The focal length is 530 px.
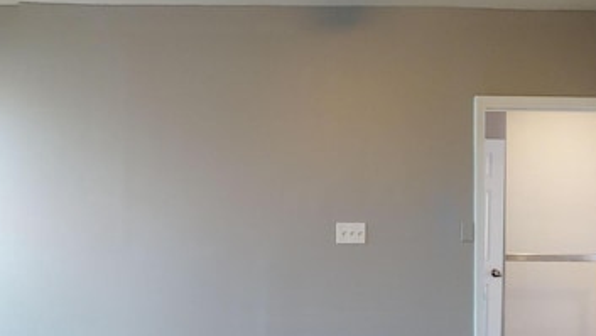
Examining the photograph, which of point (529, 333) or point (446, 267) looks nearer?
point (446, 267)

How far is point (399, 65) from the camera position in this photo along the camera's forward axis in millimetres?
3055

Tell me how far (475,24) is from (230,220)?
1768mm

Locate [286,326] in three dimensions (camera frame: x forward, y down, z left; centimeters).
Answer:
(289, 89, 7)

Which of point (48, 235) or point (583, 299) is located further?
point (583, 299)

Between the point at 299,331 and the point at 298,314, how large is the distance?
95 mm

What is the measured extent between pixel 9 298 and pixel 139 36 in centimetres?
162

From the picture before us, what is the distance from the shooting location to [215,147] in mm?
2939

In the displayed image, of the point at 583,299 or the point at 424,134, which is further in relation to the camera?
the point at 583,299

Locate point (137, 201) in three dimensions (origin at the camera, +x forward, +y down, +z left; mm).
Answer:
(2880, 191, 896)

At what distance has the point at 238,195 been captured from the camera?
2.93 meters

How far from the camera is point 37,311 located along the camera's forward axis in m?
2.78

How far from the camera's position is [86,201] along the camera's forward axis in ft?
9.37

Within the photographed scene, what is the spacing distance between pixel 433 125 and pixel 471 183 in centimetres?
39

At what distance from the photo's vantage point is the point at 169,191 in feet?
9.52

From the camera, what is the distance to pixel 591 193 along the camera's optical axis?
15.1ft

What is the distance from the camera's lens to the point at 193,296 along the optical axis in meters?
2.86

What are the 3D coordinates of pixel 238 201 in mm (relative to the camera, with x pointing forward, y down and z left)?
(2922, 193, 334)

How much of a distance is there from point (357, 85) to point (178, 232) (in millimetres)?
1296

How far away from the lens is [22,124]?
2865 millimetres

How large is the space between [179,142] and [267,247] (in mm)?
764
